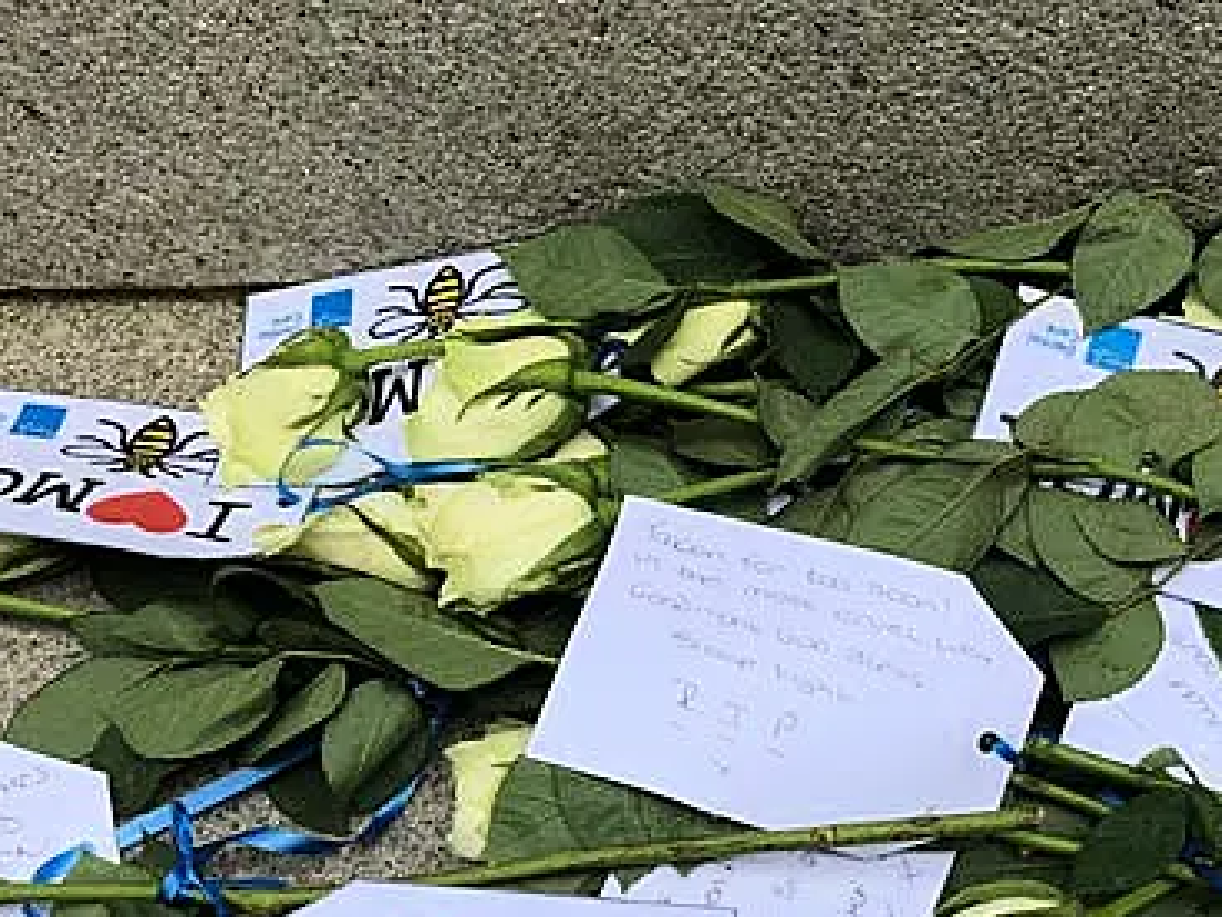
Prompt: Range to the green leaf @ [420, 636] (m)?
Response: The green leaf @ [420, 636] sits about 0.840 m away.

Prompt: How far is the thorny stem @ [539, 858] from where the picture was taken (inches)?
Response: It's 32.1 in away.

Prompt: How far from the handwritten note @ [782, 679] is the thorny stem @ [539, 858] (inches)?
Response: About 3.3 in apart.

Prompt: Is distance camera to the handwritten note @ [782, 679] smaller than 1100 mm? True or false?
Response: True.

